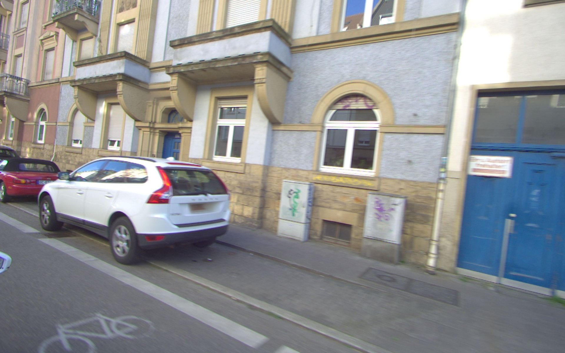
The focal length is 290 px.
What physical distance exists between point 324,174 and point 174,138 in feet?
22.0

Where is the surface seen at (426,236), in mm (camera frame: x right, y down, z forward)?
(2971, 1044, 6051)

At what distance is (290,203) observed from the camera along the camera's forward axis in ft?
24.1

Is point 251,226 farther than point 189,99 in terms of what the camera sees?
No

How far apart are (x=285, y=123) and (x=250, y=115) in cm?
110

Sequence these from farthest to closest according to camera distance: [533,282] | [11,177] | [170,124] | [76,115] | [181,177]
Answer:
[76,115] → [170,124] → [11,177] → [533,282] → [181,177]

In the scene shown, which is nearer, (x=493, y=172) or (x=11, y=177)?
(x=493, y=172)

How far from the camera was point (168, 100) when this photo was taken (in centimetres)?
1101

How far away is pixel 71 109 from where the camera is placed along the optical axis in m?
14.7

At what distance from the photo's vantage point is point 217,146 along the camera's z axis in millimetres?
9417

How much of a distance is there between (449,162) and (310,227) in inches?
135

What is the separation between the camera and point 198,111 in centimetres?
952

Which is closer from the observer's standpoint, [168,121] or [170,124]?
[170,124]

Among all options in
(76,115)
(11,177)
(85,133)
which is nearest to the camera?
(11,177)

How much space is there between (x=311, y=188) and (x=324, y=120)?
177cm

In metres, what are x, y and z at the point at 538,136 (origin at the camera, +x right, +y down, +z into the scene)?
(8.82, -1.61, 10.06)

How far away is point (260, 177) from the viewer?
807cm

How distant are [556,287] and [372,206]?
134 inches

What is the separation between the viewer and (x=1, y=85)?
1698cm

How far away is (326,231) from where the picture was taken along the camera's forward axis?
7410 mm

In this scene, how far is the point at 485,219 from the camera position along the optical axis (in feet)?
19.1

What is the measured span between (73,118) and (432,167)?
16.6 meters

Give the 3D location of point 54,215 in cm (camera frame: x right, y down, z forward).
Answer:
(-455, 60, 577)
